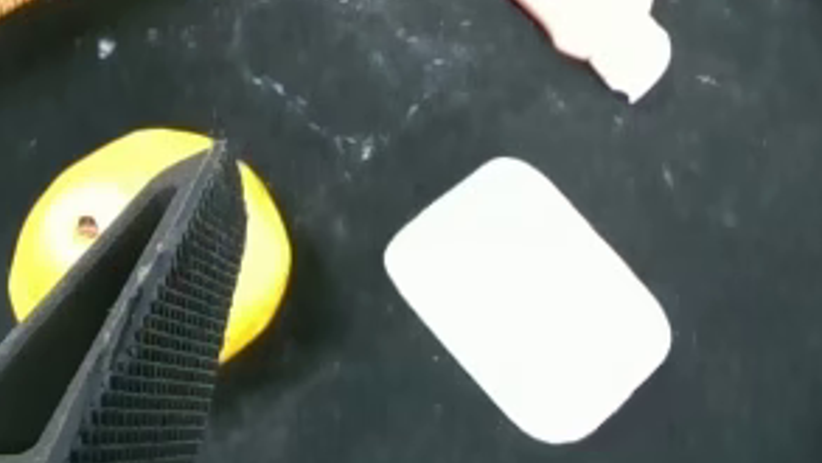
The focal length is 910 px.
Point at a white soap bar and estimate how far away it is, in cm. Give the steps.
Location: (517, 287)
Endpoints: (440, 199), (622, 402)
Apparent span = √((622 − 440)² + (402 − 199)²) = 273 px
Physical span ≈ 8.7 cm
Distance = focal length × physical span ÷ apparent span = 910 × 8.7 ÷ 273 = 29.0 cm
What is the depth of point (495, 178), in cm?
30.8
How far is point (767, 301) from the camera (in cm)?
32.9
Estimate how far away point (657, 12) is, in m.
0.368
